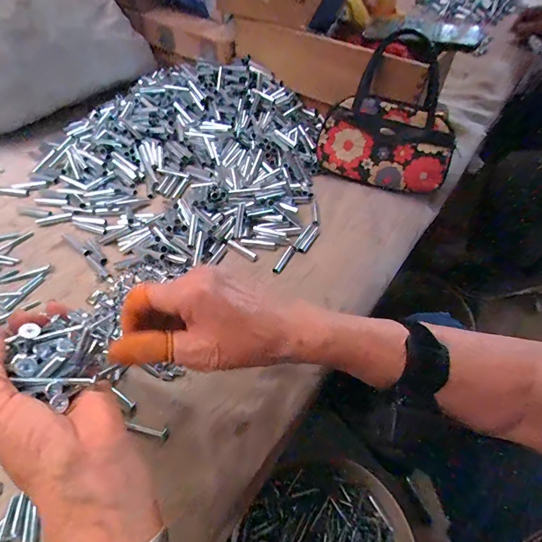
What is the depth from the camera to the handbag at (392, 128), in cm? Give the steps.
Edges: (403, 28), (403, 193)
Actual span across the view ≈ 24.1 cm
Span in the image = 193 - 28 = 165 px
Focal length ≈ 370 px
Distance = focal length * actual span / span in the image = 370 * 24.1 / 165 = 54.0 cm
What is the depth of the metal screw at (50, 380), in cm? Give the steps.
Edges: (10, 380), (92, 381)
Actual span across the view ≈ 5.6 cm
Span in the image = sqrt((92 - 10)^2 + (381 - 380)^2) = 82 px
Distance = focal length * actual span / span in the image = 370 * 5.6 / 82 = 25.3 cm
